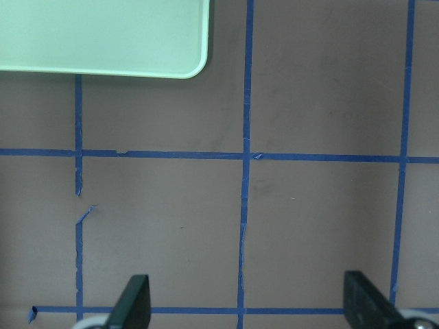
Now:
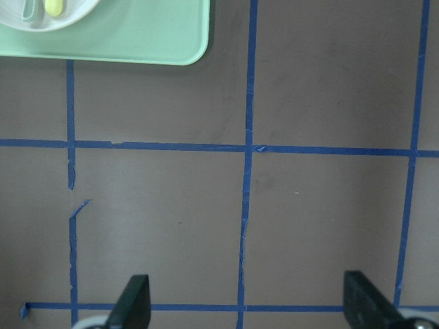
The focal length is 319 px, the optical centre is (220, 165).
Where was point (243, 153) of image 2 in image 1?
[241, 161]
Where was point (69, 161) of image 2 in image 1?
[76, 169]
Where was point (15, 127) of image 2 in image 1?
[26, 137]
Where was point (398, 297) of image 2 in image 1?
[393, 299]
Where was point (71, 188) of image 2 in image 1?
[78, 194]
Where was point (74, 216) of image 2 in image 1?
[80, 221]
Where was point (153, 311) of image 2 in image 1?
[153, 314]
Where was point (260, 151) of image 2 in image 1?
[257, 158]
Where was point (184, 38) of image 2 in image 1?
[185, 54]
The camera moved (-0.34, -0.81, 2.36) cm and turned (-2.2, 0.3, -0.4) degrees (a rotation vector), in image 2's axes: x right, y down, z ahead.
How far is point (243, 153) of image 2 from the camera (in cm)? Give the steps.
Same point in image 1: (241, 161)
Lens distortion: small
With the camera's turn undone = (241, 161) rotated by (2.2, -0.3, 0.4) degrees = (239, 149)
Shift in x = 239 - 243 = -4 px, too small to triangulate
Estimated depth ~ 44.4 cm
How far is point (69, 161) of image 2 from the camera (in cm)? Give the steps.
Same point in image 1: (76, 169)
Lens distortion: small
With the camera's turn undone = (76, 169) rotated by (2.2, -0.3, 0.4) degrees = (74, 156)
Shift in x = 74 - 69 = 5 px, too small to triangulate
Estimated depth ~ 43.5 cm
